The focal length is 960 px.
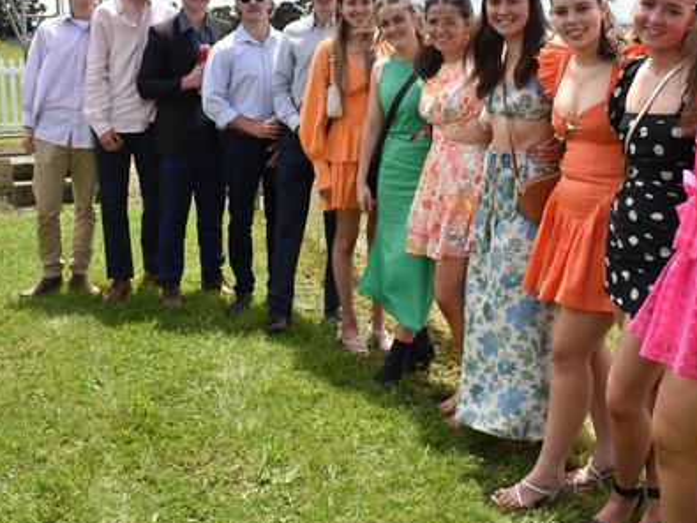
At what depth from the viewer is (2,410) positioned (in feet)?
13.3

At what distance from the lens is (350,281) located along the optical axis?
16.2 ft

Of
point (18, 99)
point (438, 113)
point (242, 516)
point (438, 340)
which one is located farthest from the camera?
point (18, 99)

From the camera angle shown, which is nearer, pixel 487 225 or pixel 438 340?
pixel 487 225

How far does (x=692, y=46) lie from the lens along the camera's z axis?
2.51 m

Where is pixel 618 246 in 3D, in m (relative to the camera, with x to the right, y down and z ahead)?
(0.78, -0.04, 2.78)

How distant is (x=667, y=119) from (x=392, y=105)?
1.89 metres

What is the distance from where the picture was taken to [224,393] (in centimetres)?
427

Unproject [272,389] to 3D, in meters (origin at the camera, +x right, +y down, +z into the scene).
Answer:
(-0.34, 0.58, 4.34)

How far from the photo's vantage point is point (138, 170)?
567 centimetres

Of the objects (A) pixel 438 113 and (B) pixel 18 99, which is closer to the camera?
(A) pixel 438 113

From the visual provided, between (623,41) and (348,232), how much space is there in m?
2.14

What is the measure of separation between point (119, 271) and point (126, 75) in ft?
3.82

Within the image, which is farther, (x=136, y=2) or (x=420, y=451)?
(x=136, y=2)

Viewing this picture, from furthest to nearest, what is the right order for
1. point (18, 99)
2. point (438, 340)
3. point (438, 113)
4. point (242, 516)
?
point (18, 99) → point (438, 340) → point (438, 113) → point (242, 516)

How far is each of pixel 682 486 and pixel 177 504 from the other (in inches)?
66.8

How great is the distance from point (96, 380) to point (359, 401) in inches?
48.4

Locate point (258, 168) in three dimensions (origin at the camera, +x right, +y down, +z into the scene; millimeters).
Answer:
(-503, -517, 5329)

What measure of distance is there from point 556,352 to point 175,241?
2.89 metres

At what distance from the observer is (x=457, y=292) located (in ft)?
13.2

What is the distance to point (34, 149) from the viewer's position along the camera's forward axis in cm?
579

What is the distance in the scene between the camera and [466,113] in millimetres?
3838

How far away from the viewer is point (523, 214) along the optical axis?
11.4ft
